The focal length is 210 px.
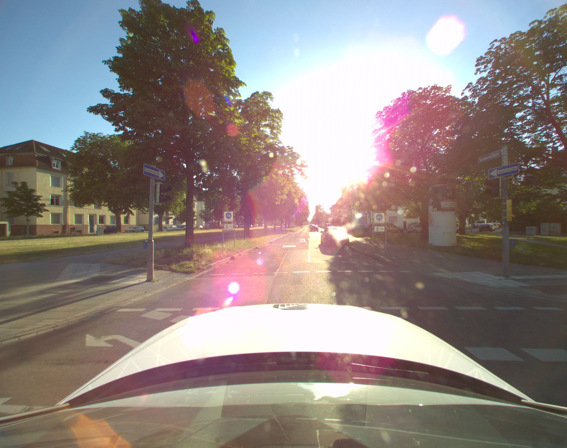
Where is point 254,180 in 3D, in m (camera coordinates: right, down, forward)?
(-2.89, -3.70, 18.87)

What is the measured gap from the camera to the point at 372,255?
35.1ft

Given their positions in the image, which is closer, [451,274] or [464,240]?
[451,274]

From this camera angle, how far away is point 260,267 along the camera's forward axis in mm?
8323

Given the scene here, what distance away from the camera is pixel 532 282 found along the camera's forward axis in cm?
565

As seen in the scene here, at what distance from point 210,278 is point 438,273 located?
24.2ft

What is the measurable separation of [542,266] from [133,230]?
61.6 metres

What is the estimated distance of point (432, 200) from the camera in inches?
501

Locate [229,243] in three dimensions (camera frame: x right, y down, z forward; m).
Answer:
(-4.63, 1.64, 16.85)

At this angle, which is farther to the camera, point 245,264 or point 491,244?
point 491,244

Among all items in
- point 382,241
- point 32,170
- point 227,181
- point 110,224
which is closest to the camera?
point 227,181

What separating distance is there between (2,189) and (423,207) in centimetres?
6233

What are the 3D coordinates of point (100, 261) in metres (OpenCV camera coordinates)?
(-8.14, 1.64, 9.21)

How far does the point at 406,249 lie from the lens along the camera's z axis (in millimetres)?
12911

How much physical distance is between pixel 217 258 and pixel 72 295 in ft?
16.1

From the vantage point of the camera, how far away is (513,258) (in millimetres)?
8795

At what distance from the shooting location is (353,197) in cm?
2654

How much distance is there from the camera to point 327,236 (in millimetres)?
14725

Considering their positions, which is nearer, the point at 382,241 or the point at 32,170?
the point at 382,241

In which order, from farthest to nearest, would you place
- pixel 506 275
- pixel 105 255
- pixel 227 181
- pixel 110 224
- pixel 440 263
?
1. pixel 110 224
2. pixel 227 181
3. pixel 105 255
4. pixel 440 263
5. pixel 506 275

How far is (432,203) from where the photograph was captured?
1268cm

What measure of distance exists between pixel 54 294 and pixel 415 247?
646 inches

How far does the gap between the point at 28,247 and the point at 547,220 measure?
51522 mm
